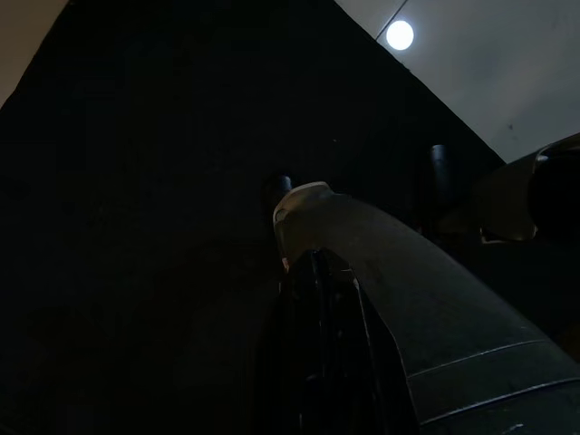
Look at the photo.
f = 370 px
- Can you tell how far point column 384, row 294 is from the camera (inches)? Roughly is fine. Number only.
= 5
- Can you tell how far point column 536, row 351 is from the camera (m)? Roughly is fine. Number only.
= 0.11
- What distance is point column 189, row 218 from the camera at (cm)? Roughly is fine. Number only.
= 61
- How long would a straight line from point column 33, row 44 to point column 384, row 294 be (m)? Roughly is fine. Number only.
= 0.66
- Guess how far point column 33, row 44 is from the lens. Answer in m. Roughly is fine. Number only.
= 0.55
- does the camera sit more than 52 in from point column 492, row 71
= no
